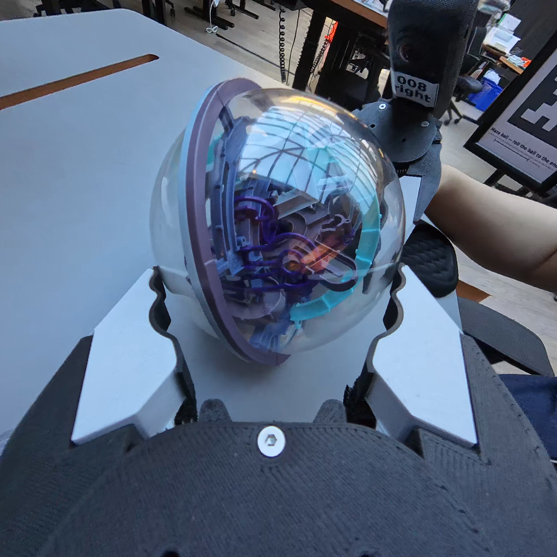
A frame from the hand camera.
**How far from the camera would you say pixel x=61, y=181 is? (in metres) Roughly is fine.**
Around 0.23 metres.

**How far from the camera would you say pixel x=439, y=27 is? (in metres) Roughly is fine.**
Around 0.13 metres.

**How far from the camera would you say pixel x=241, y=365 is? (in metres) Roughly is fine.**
Around 0.19 metres.

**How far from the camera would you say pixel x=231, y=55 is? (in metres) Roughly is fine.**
Around 2.59 metres.

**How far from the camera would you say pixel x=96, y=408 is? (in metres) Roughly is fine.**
Around 0.06 metres.

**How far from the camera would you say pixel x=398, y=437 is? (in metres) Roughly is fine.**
Around 0.06 metres.

